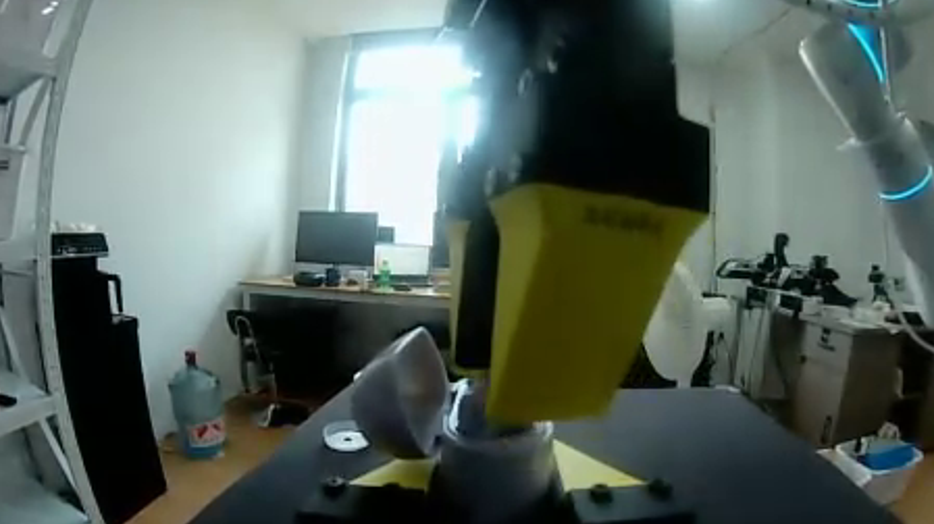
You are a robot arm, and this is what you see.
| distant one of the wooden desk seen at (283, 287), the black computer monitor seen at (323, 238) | The black computer monitor |
